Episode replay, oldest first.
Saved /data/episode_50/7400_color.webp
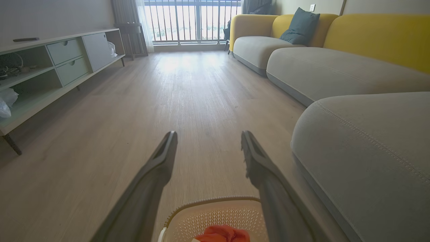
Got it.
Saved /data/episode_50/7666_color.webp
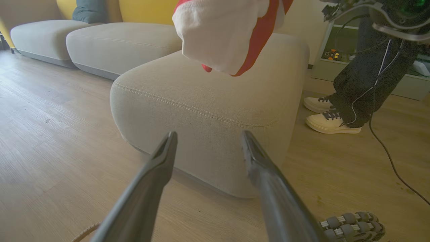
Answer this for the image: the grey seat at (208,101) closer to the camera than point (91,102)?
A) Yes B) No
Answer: A) Yes
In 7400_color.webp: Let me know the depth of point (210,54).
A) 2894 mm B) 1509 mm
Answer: A) 2894 mm
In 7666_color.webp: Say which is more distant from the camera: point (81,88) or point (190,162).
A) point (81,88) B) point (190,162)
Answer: A) point (81,88)
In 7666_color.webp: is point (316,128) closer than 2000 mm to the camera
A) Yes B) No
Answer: A) Yes
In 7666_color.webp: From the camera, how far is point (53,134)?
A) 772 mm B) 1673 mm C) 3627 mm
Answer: A) 772 mm
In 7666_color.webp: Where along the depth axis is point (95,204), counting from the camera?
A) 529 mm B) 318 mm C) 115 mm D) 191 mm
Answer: A) 529 mm
